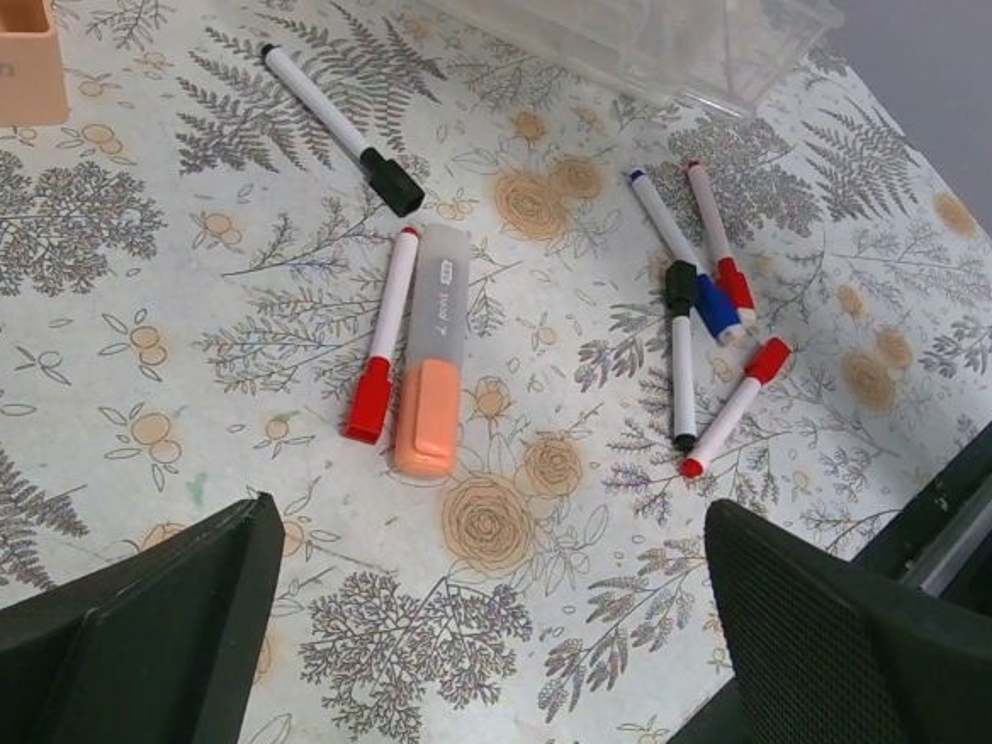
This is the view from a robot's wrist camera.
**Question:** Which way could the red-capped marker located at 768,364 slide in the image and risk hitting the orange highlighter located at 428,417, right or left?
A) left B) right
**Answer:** A

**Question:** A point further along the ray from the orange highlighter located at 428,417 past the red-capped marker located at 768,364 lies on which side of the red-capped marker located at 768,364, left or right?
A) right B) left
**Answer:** A

